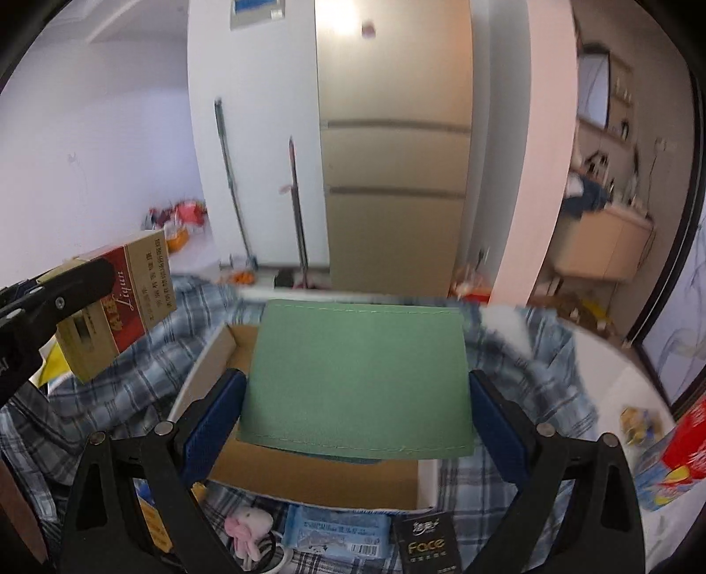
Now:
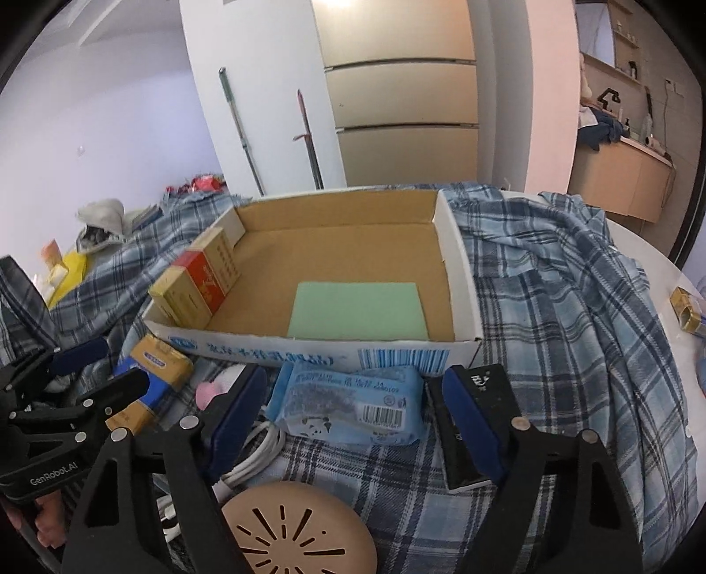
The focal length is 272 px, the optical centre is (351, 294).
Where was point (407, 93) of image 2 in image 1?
[398, 159]
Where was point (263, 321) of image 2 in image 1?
[265, 458]
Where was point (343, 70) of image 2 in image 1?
[338, 130]
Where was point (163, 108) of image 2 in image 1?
[156, 126]
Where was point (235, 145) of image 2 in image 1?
[222, 183]
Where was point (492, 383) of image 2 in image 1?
[438, 531]
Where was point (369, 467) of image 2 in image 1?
[353, 571]
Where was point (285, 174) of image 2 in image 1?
[269, 223]
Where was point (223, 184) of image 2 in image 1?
[205, 213]
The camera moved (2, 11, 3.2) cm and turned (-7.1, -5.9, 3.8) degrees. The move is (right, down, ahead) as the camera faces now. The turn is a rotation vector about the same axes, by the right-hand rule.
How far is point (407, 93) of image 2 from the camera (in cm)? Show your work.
Match in image 1: (398, 159)
Lens distortion: too large to triangulate
Depth ≈ 70.9 cm
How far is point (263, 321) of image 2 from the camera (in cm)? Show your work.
Match in image 1: (265, 458)
Lens distortion: too large to triangulate
Depth ≈ 20.4 cm
